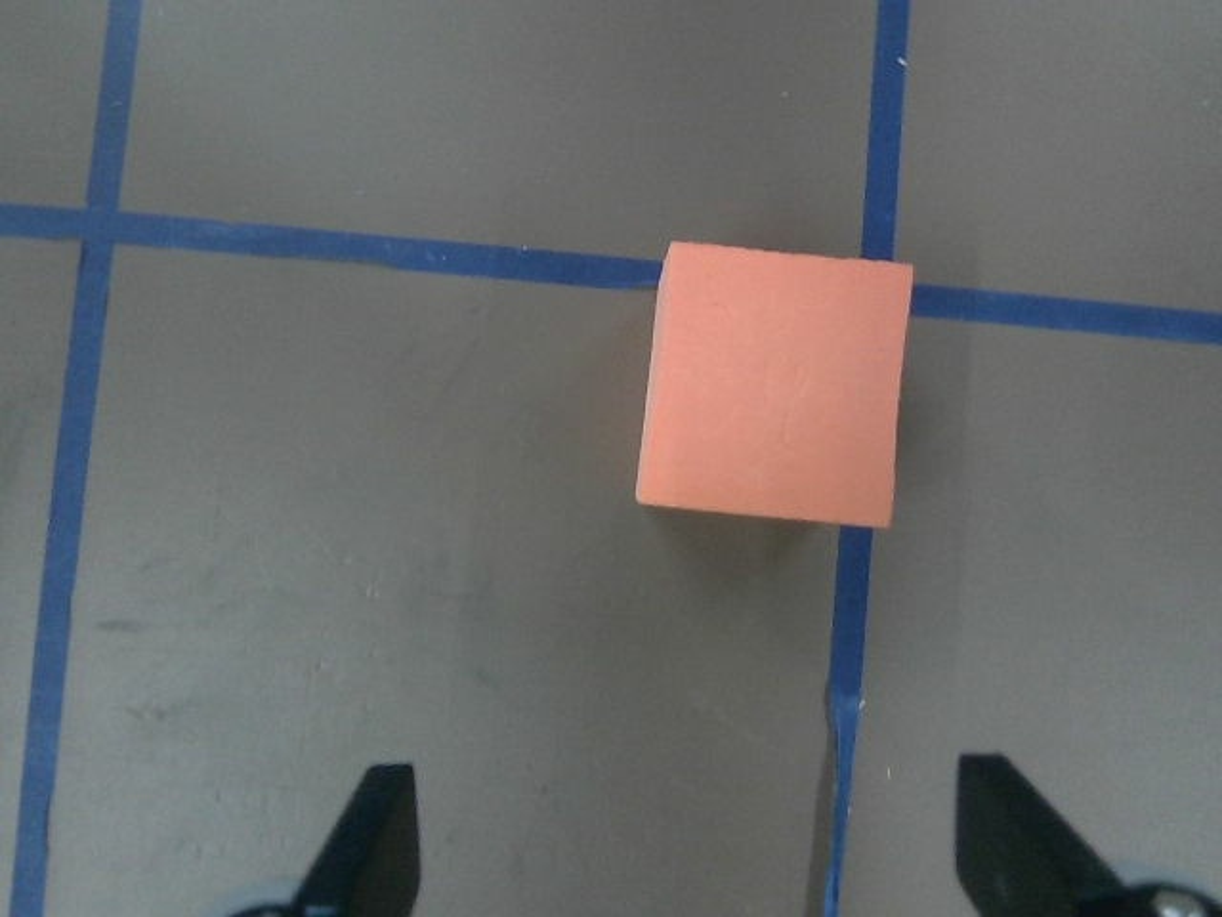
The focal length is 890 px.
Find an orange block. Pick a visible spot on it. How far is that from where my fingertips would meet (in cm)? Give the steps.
Where the fingertips would meet: at (680, 781), depth ≈ 16.0 cm
Orange block: at (778, 348), depth ≈ 21.0 cm
Ahead = object depth − fingertip depth = 21.0 − 16.0 = 5.0 cm
Right of the fingertips ≈ 2.7 cm
Down from the fingertips ≈ -8.5 cm
Distance = √(ahead² + right² + down²) = √(5.0² + 2.7² + (-8.5)²) = 10.2 cm
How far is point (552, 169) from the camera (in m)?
0.270
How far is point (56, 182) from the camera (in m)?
0.268
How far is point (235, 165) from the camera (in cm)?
26.9
